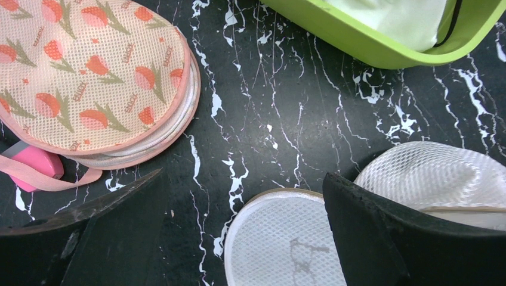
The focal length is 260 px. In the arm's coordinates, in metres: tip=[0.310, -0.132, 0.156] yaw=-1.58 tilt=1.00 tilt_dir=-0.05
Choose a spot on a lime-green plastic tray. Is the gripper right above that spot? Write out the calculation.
Lime-green plastic tray: at (313, 14)
Where the gripper would land: (239, 177)
Offset right in the image ≈ 0.072 m
Offset up in the image ≈ 0.164 m
Image right, in the arm's axes = (cos(yaw), sin(yaw)) = (cos(-1.58), sin(-1.58)) = (-0.009, -1.000)
Image up, in the arm's axes = (-sin(yaw), cos(yaw)) = (1.000, -0.009)
Move = offset right × image right + offset up × image up = 0.072 × (-0.009, -1.000) + 0.164 × (1.000, -0.009) = (0.163, -0.073) m
Goal = tip + move = (0.310, -0.132) + (0.163, -0.073) = (0.473, -0.205) m
Length of the move = √(0.163² + (-0.073)²) = 0.179 m
Lined up (within 0.02 m)? 0.179 ≥ 0.02, so no
